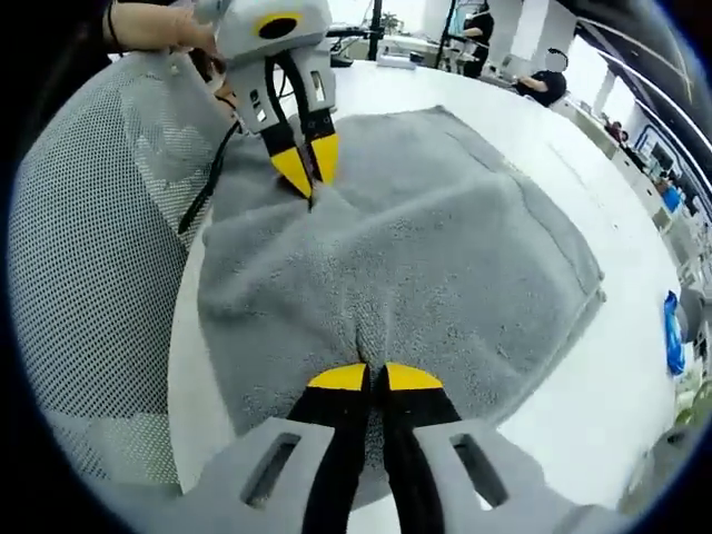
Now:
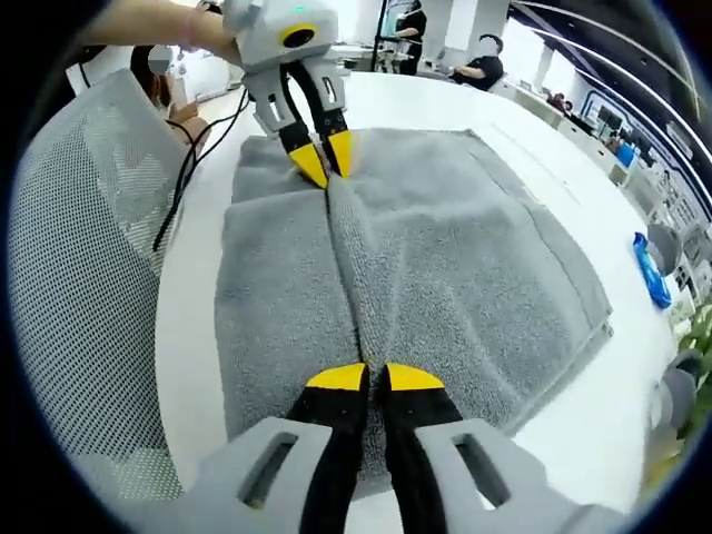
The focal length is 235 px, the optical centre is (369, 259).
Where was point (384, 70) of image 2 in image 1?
[447, 68]
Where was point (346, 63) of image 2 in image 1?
[412, 57]
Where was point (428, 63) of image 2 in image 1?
[492, 68]
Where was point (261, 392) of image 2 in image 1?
[273, 408]
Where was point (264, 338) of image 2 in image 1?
[284, 355]
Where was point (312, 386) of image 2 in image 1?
on the gripper
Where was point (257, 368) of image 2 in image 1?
[272, 385]
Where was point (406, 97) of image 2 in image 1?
[471, 102]
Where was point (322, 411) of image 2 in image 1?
on the gripper
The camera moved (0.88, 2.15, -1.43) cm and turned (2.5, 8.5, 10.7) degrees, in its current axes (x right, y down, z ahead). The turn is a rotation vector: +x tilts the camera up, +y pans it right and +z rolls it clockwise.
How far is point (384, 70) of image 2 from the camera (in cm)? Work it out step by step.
Match in image 1: (447, 68)
Lens distortion: too large to triangulate
Depth ≈ 168.3 cm
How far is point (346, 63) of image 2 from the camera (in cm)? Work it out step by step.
Match in image 1: (412, 57)
Lens distortion: too large to triangulate
Depth ≈ 52.0 cm
